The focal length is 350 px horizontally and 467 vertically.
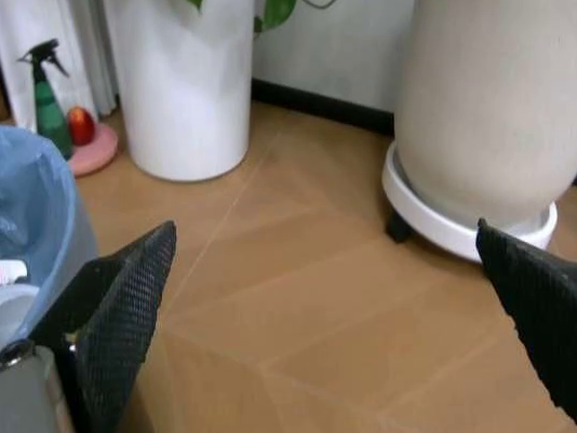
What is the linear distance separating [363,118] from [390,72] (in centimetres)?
13.9

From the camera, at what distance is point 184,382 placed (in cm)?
56.0

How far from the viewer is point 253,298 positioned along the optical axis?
682mm

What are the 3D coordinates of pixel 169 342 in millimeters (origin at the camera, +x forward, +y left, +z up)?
(604, 209, -166)

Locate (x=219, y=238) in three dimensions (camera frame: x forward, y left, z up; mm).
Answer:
(788, 155, -37)

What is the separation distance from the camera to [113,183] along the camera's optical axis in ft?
2.921

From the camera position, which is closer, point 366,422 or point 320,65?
point 366,422

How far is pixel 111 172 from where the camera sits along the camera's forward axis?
0.919 meters

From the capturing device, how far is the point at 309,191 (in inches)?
36.96

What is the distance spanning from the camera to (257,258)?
756 millimetres

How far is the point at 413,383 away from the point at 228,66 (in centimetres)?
64.1

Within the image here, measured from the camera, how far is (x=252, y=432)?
20.30 inches

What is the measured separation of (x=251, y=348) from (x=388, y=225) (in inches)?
16.54

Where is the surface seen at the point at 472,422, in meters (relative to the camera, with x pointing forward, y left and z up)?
(0.551, -0.296, -0.249)

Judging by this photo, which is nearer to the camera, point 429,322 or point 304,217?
point 429,322

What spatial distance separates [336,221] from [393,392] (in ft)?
1.183

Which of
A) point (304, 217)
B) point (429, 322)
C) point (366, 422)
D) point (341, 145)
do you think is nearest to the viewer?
point (366, 422)

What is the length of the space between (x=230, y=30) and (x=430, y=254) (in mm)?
598

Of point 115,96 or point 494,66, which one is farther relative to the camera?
point 115,96

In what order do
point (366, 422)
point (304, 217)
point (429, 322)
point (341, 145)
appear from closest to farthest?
point (366, 422)
point (429, 322)
point (304, 217)
point (341, 145)

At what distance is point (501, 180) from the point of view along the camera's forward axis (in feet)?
2.085

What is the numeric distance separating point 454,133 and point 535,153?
0.439 feet

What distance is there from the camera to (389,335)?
2.136 ft
